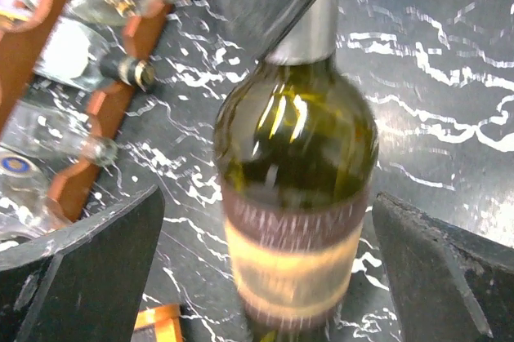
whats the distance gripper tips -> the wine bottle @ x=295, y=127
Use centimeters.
3.6 cm
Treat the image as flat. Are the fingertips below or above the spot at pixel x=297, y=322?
above
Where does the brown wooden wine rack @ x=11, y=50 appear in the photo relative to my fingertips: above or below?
above
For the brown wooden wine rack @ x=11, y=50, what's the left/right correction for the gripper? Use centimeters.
20.5 cm left
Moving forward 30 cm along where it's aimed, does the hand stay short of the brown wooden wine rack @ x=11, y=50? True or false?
false
